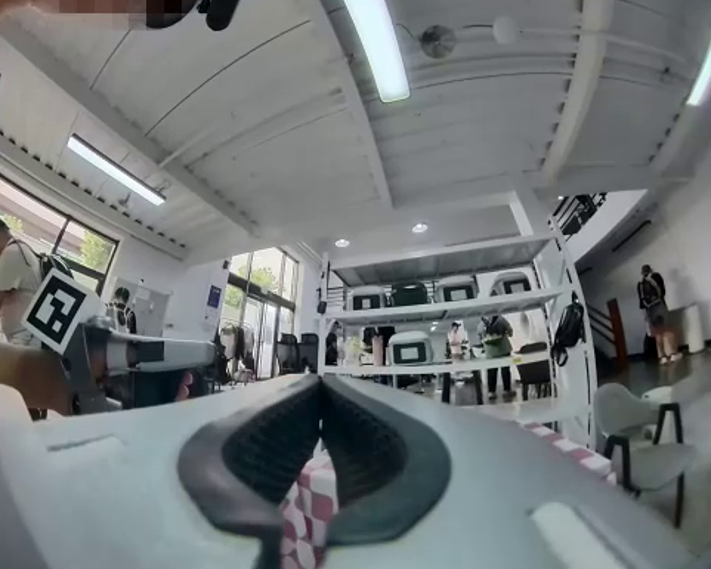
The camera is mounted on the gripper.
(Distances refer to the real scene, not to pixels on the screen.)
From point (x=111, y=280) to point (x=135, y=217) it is 1.11 meters.
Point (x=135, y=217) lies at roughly 2.53 meters from the camera.
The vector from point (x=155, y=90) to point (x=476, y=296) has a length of 3.18 meters.
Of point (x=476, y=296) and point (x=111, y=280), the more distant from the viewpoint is point (x=111, y=280).
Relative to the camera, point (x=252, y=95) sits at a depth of 1.32 meters.
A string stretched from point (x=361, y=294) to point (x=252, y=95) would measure 1.95 meters.
